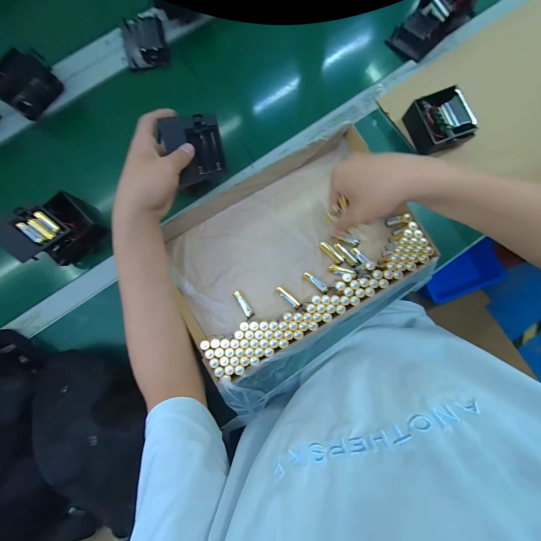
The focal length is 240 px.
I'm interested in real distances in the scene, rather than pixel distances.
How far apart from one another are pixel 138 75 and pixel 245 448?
70.3cm

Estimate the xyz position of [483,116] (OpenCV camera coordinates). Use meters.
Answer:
(0.602, -0.434, 0.666)

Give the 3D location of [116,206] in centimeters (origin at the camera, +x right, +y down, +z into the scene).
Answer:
(-17.9, -7.5, 27.5)

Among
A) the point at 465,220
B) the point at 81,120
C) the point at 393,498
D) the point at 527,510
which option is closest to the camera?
the point at 527,510

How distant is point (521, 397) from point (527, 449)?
0.055m

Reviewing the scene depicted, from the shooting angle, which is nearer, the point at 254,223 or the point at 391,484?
the point at 391,484

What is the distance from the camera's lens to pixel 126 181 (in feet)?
0.909

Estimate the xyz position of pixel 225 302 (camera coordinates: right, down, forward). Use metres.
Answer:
(-0.075, 0.054, 0.391)

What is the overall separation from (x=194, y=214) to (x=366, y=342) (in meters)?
0.349

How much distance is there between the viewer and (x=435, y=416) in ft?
0.651

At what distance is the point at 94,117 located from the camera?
1.635 ft

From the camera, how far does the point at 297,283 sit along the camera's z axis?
1.302 ft

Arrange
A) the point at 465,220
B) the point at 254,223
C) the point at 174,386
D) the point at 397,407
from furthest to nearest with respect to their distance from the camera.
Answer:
the point at 254,223 → the point at 174,386 → the point at 465,220 → the point at 397,407

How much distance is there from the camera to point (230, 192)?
1.235 feet

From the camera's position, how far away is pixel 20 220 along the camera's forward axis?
0.370m

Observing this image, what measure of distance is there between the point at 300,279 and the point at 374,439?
0.236 m

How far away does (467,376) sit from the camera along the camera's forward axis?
23.3 centimetres

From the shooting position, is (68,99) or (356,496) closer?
(356,496)

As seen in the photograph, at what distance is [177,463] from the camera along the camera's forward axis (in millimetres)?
231

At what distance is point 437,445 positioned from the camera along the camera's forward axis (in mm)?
176

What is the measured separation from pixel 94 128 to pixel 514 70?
3.439ft

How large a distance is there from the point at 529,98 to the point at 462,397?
791 millimetres

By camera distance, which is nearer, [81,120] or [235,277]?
[235,277]
